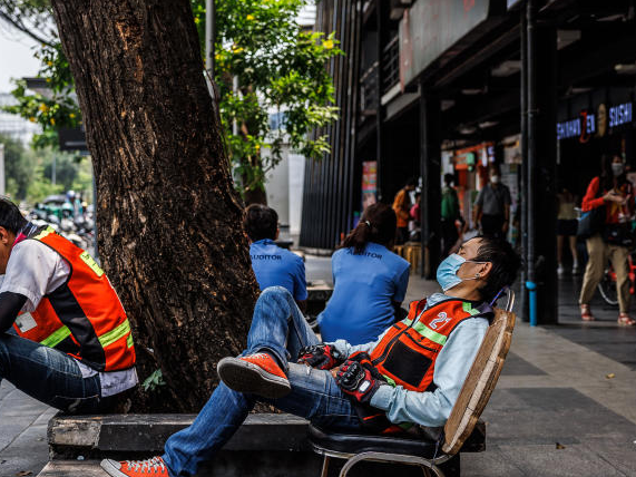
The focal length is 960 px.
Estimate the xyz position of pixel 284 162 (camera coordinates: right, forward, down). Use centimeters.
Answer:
(-122, 3505, -278)

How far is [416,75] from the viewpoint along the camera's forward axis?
16220mm

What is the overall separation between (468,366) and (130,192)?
6.00 feet

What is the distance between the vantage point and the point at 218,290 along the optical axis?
4496 millimetres

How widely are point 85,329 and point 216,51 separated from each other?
371 inches

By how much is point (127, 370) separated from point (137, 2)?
1697 millimetres

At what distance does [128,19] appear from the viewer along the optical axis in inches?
173

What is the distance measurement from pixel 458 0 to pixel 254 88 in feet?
10.7

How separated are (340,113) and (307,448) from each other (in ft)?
76.7

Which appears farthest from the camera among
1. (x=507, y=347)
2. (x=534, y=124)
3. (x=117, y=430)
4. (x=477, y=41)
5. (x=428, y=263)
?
(x=428, y=263)

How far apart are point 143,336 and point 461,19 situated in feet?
28.6

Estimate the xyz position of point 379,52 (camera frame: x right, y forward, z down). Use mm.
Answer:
(1410, 22499, -4298)

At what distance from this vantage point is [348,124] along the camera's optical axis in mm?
26552

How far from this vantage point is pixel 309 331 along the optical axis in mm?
4137

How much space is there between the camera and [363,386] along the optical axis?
139 inches

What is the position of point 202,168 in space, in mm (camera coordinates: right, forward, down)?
(-545, 4507, -328)

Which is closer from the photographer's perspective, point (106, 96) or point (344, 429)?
point (344, 429)

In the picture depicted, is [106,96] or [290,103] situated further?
[290,103]

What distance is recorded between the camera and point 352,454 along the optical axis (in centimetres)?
361

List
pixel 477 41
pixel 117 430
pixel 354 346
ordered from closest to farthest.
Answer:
pixel 117 430 < pixel 354 346 < pixel 477 41

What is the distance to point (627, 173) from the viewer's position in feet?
58.2

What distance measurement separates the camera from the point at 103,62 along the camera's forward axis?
14.5 feet
